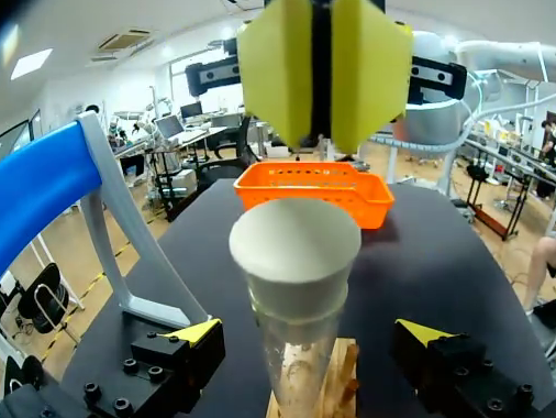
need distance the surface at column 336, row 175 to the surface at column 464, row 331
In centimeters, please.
The distance is about 41.0 cm.
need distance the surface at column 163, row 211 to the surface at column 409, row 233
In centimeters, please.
The distance is about 250.8 cm.
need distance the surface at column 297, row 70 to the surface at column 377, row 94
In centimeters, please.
The distance is about 2.8 cm.
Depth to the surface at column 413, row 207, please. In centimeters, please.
Approximately 49.2 cm.
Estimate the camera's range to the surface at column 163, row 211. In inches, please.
Around 93.8 in.
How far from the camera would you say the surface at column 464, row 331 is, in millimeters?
Approximately 197 mm.
